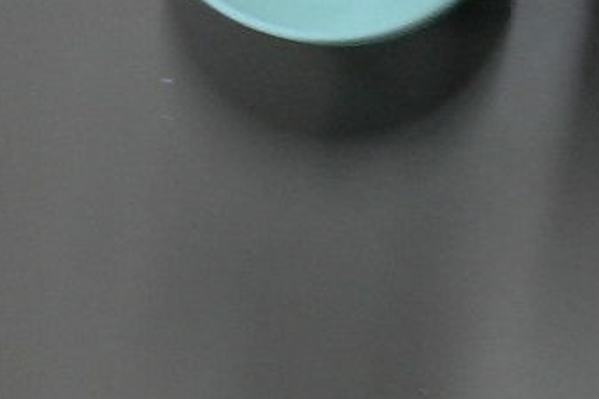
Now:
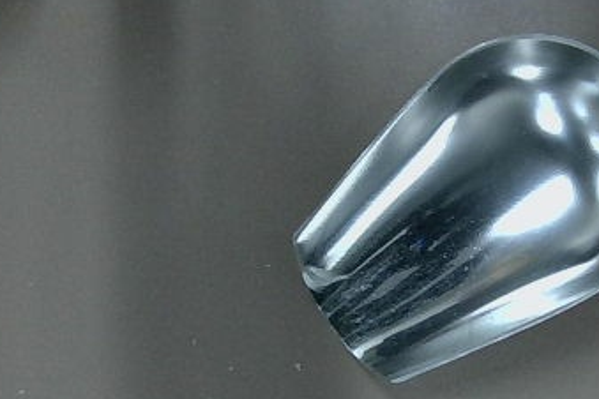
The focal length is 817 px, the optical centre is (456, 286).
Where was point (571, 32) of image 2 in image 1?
out of view
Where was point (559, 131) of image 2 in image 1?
out of view
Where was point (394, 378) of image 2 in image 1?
out of view
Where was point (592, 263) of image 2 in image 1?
out of view
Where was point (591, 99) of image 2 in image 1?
out of view
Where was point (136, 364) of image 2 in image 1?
out of view
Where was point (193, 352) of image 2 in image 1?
out of view
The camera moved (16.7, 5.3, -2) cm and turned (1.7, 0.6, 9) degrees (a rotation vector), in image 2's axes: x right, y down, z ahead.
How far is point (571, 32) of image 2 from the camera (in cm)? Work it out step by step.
In image 1: out of view, so can't triangulate
Depth by eye ≈ 32.4 cm
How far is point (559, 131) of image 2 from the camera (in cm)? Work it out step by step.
In image 1: out of view, so can't triangulate
Depth by eye ≈ 29.5 cm
